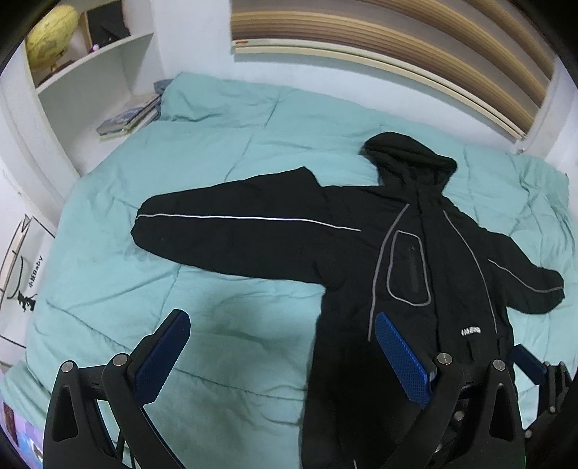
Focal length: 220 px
Pixel x=324, y=303 has a depth from the camera of 13.5 inches.
The depth of pixel x=137, y=187 is 16.6 inches.
Comparing how far pixel x=287, y=307 and pixel x=304, y=74 are from the camera, the nearer is pixel x=287, y=307.
The distance from the camera to pixel x=436, y=144 is 21.5 inches.
The camera is separated from pixel x=376, y=293 by 14.1 inches.
The distance between the lens and pixel x=452, y=142 is 22.1 inches.
